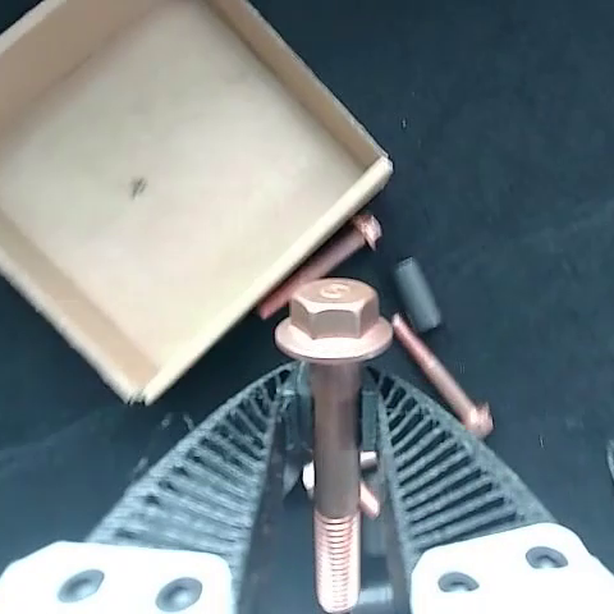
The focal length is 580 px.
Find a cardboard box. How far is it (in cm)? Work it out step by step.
Location: (152, 166)
Edge pixels: (14, 284), (282, 40)
Apparent size = √((282 − 14)² + (284 − 40)²) = 362 px
True size ≈ 16.4 cm
Depth = focal length × true size ÷ apparent size = 580 × 16.4 ÷ 362 = 26.3 cm
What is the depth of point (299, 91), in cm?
28.0
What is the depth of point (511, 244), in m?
0.31
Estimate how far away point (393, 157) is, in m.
0.30
